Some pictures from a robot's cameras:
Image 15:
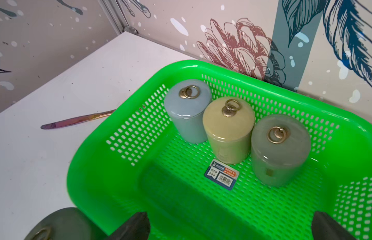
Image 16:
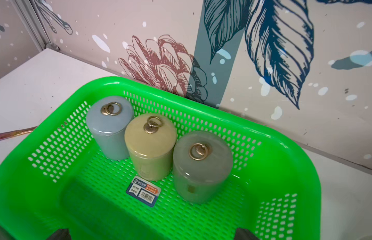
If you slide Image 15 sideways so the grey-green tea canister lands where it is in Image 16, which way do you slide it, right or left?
Left
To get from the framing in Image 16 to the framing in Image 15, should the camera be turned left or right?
Left
